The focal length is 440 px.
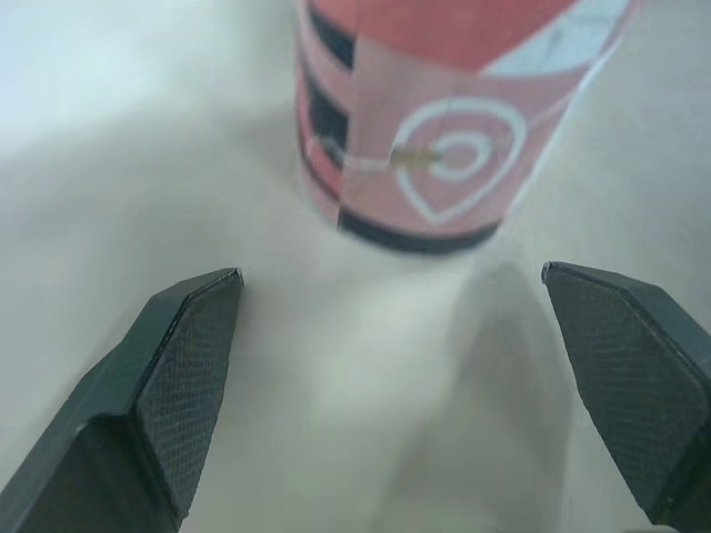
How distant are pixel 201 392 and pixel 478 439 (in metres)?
0.056

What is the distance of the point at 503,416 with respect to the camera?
0.093m

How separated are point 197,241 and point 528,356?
84 millimetres

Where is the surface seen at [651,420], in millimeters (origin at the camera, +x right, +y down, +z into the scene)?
(45, 23, 66)

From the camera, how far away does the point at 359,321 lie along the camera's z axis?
0.102 m

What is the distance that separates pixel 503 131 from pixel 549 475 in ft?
0.223

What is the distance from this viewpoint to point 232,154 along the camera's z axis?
125 millimetres

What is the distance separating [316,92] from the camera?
83 mm

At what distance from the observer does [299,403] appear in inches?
3.55

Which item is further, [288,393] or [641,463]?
[288,393]

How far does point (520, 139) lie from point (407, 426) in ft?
0.202

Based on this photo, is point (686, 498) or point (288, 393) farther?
point (288, 393)

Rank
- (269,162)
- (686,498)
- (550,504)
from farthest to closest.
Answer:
(269,162) > (550,504) > (686,498)

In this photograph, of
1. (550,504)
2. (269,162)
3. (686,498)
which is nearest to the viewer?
(686,498)

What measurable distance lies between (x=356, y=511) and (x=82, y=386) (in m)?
0.052

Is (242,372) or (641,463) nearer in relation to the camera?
(641,463)

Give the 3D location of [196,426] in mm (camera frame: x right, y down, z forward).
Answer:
(-26, 26, 71)

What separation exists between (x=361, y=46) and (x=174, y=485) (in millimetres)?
73

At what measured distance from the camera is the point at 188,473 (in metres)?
0.068

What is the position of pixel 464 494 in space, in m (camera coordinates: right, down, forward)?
(0.021, 0.044, 0.084)

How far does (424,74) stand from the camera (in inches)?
2.68

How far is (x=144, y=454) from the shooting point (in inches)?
2.32

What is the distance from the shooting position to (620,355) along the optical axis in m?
0.073
